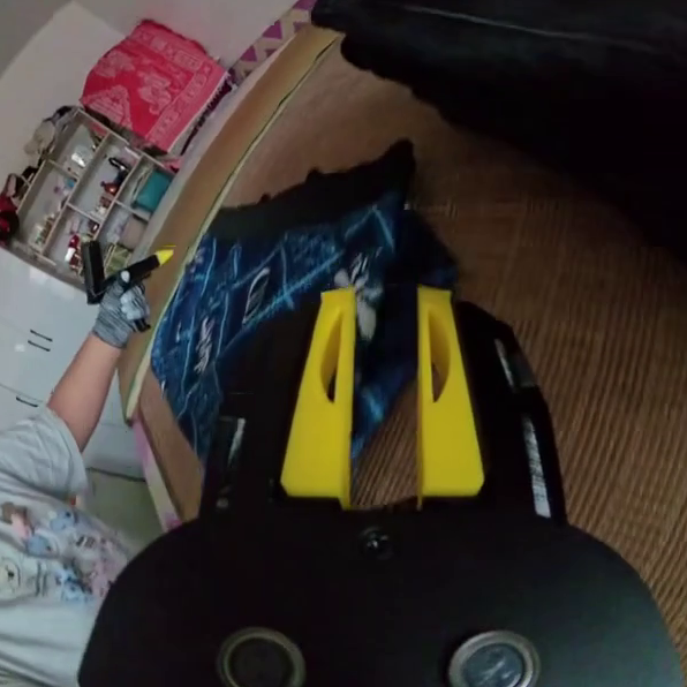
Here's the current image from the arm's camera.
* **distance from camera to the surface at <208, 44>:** 1.94 metres
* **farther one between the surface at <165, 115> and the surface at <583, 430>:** the surface at <165, 115>
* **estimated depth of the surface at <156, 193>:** 2.63 metres
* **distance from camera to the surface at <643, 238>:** 0.14 metres
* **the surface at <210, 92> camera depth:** 2.17 metres
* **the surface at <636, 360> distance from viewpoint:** 0.14 metres
